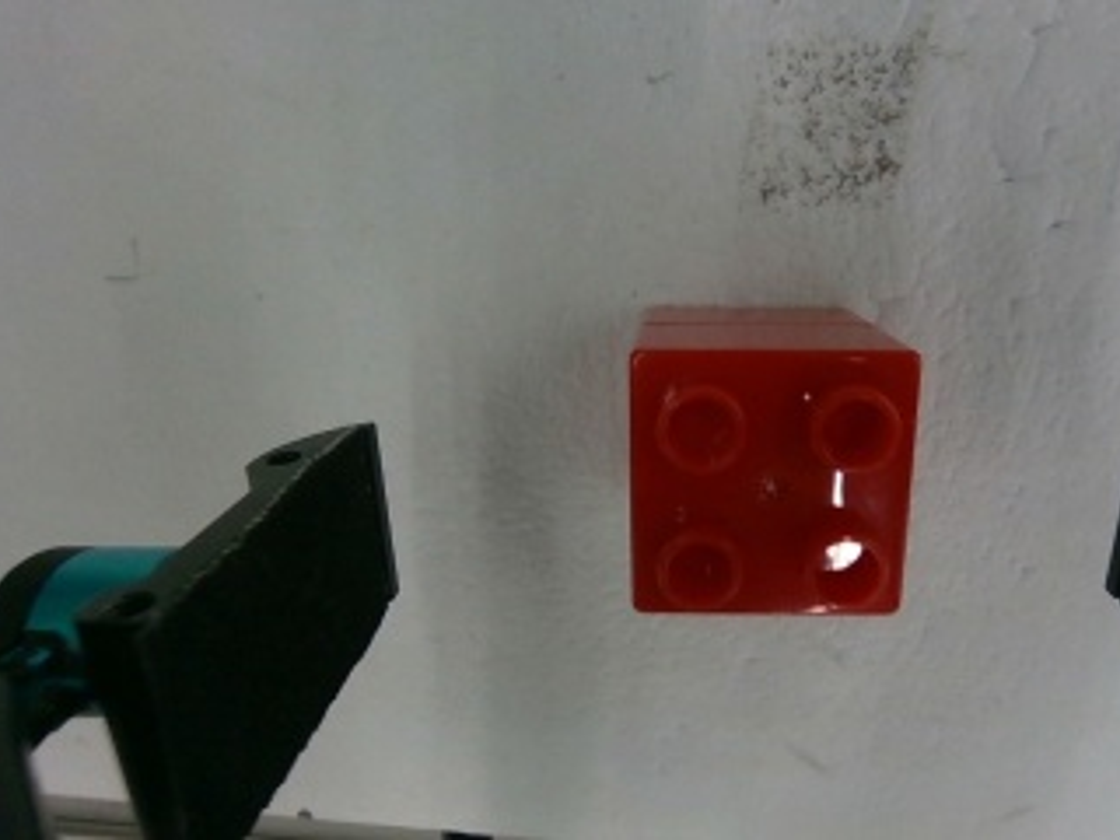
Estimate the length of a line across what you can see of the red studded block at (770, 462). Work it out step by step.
Actual size ≈ 3.0 cm
Opposite edges: (631, 462), (911, 462)
Size in pixels = 911 - 631 = 280 px
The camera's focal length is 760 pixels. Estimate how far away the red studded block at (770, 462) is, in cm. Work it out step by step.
Distance from the camera = focal length · actual size / size in pixels = 760 · 3.0 / 280 = 8.1 cm
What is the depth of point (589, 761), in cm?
14.1
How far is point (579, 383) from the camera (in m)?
0.122
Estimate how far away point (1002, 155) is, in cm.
11.1
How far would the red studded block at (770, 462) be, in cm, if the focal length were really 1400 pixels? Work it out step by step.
Distance from the camera = focal length · actual size / size in pixels = 1400 · 3.0 / 280 = 15.0 cm
